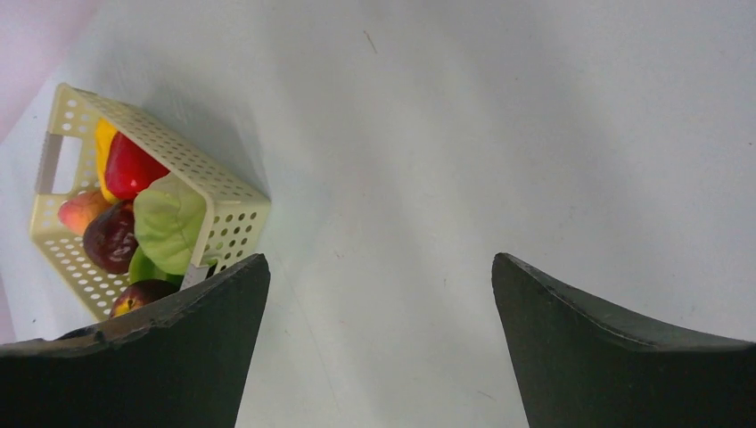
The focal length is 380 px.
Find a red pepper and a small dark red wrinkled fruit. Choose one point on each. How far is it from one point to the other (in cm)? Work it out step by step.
Red pepper: at (135, 169), depth ≈ 40.3 cm
Small dark red wrinkled fruit: at (109, 242), depth ≈ 42.8 cm
Gap in the image plane ≈ 9.1 cm
Depth gap = 42.8 - 40.3 = 2.5 cm
Distance = sqrt(gap in the image plane^2 + depth gap^2) = sqrt(9.1^2 + 2.5^2) = 9.4 cm
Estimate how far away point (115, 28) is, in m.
0.521
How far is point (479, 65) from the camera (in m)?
0.293
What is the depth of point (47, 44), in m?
0.573
